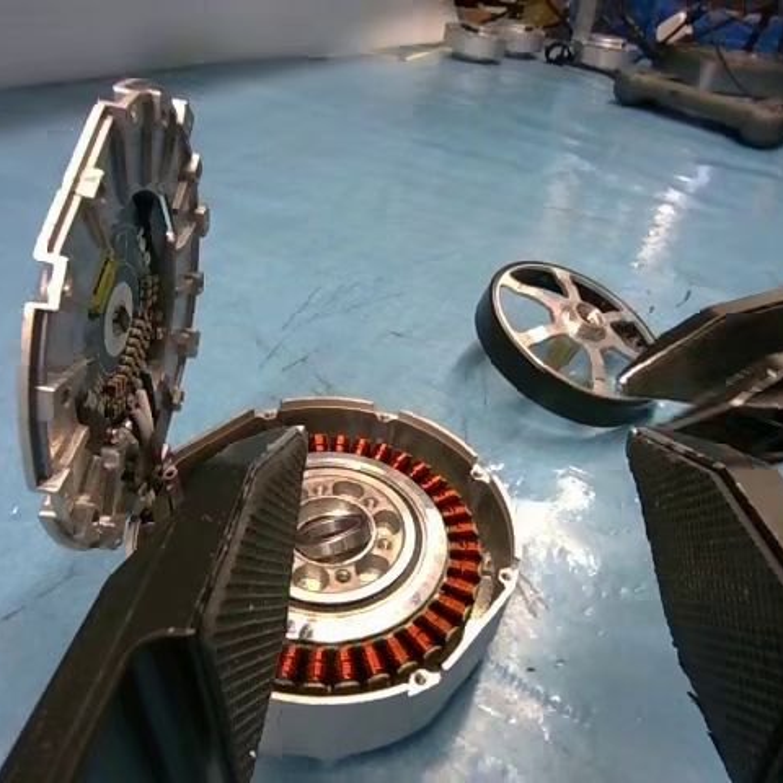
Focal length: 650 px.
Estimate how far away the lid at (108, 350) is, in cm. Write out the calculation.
Real size: about 8.2 cm
Edges: (92, 547), (132, 80)
Apparent size = sqrt((132 - 92)^2 + (547 - 80)^2) = 469 px
Depth = focal length * real size / apparent size = 650 * 8.2 / 469 = 11.4 cm
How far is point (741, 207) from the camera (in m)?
0.512
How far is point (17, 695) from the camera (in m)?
0.143
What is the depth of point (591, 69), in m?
0.964
